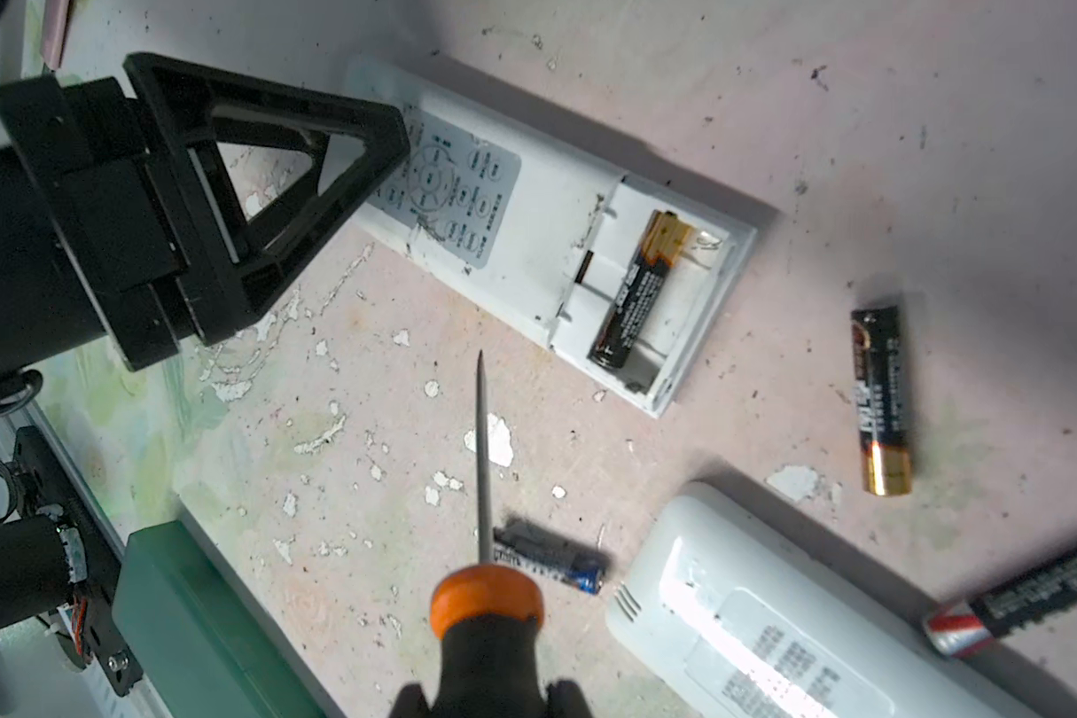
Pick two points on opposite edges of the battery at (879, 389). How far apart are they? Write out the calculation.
Real span ≈ 4.3 cm
Endpoints: (873, 308), (887, 495)
Span in the image = √((887 − 873)² + (495 − 308)²) = 188 px
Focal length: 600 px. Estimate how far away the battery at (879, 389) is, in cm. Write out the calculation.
Depth = focal length × real span ÷ span in the image = 600 × 4.3 ÷ 188 = 13.7 cm
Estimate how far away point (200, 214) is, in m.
0.15
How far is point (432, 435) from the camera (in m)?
0.24
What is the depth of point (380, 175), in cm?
19.0
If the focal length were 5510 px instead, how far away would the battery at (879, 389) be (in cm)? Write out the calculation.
Depth = focal length × real span ÷ span in the image = 5510 × 4.3 ÷ 188 = 126.0 cm
